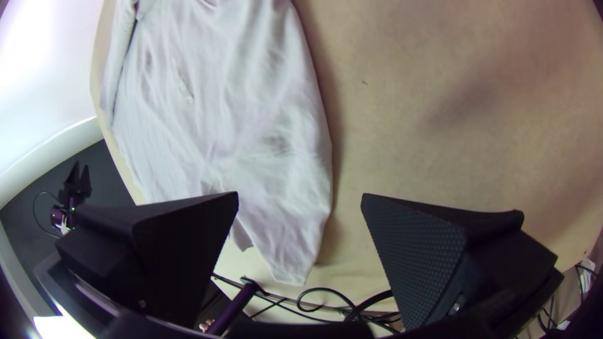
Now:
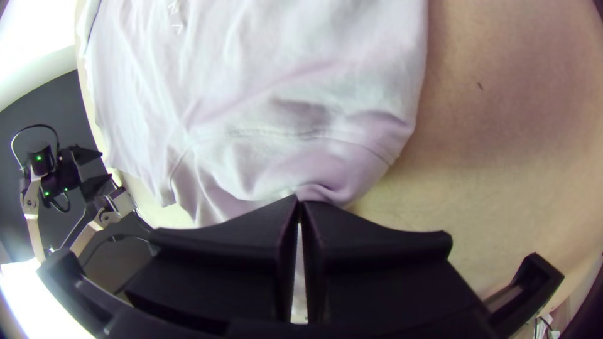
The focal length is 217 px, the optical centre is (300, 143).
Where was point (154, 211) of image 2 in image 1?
hidden
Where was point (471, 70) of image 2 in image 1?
[354, 75]
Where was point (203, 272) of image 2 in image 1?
on the gripper
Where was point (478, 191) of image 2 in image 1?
[404, 154]
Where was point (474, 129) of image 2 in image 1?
[374, 111]
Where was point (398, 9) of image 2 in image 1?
[296, 60]
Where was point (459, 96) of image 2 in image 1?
[353, 95]
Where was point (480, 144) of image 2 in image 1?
[384, 120]
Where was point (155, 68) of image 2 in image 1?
[180, 128]
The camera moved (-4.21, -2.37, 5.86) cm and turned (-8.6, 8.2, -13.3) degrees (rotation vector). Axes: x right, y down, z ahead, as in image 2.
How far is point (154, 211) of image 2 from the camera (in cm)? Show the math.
Same point in image 1: hidden, so can't triangulate
Depth ≈ 33.0 cm
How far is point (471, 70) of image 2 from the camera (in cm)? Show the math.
Same point in image 1: (354, 75)
Lens distortion: too large to triangulate
Depth ≈ 6.2 cm
